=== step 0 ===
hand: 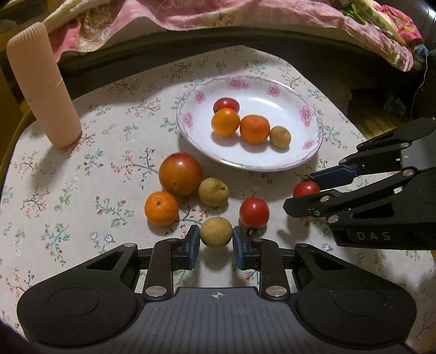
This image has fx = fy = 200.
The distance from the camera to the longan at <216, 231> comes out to 15.2 cm.
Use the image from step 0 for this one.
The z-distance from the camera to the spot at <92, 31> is 22.1 cm.
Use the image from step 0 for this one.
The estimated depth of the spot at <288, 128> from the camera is 26.1 cm.
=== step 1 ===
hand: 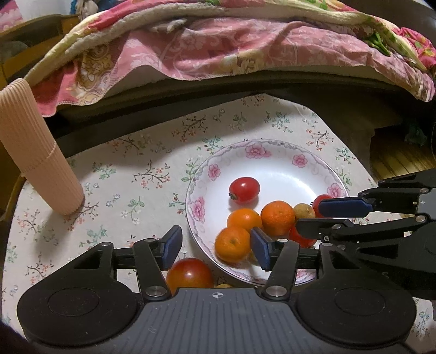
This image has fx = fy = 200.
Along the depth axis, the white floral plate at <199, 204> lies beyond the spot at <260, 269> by 4.0 cm.
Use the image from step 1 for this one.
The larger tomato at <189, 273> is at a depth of 15.9 cm.
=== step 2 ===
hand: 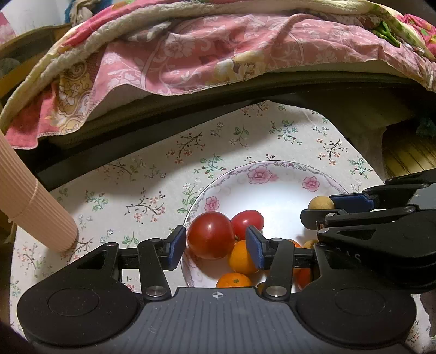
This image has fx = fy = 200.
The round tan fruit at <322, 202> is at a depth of 17.0 cm.
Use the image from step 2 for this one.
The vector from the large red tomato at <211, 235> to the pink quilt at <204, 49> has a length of 22.5 cm.
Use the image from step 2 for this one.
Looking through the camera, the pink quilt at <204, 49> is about 22.4 cm away.
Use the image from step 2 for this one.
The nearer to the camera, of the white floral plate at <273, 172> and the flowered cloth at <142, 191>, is the white floral plate.
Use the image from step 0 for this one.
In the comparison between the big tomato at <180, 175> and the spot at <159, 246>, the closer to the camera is the spot at <159, 246>.
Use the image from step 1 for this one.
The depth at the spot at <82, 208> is 24.0 cm.
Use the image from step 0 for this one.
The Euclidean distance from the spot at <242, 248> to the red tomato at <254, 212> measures 6.6 cm.
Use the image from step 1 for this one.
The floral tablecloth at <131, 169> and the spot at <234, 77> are 22.5 cm apart.
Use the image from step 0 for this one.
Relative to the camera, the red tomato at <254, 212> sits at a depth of 17.9 cm.
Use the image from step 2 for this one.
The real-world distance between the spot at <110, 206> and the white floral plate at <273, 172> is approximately 21.5 cm.
